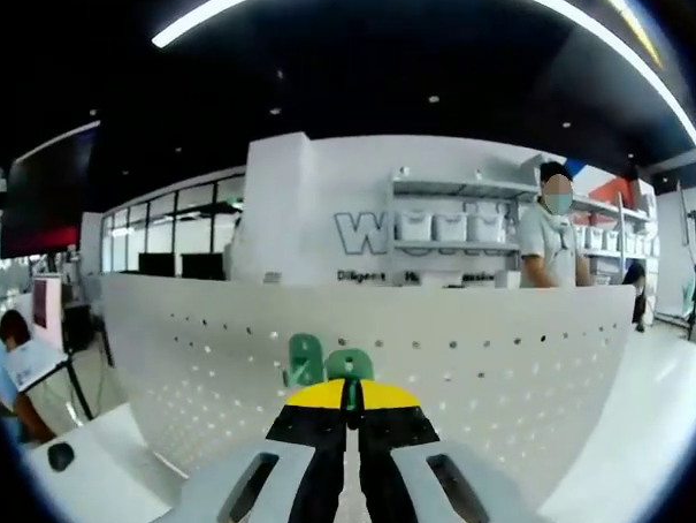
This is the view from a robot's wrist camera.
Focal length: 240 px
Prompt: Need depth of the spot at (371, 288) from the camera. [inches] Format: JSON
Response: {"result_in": 6.3}

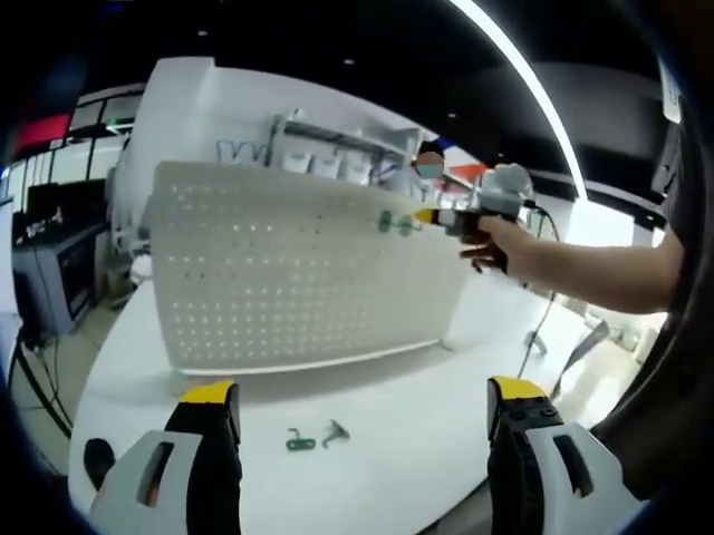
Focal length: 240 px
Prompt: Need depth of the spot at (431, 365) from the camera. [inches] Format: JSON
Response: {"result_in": 21.6}

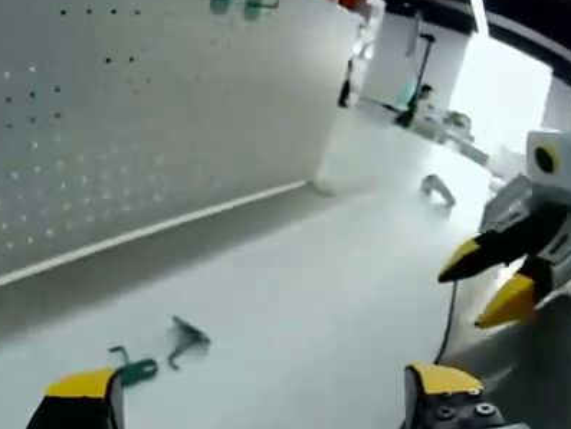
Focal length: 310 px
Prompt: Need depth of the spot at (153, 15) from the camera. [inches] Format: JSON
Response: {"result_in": 9.6}

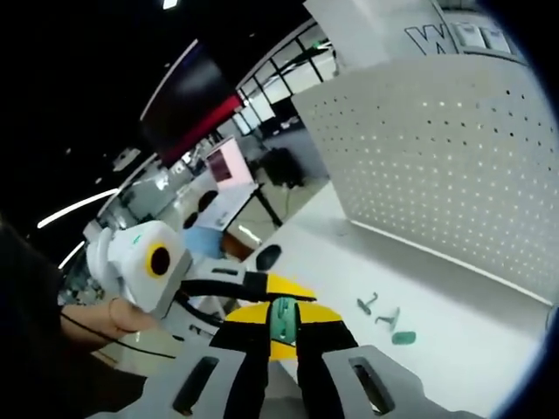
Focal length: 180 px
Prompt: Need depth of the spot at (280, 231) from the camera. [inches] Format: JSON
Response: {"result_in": 25.8}

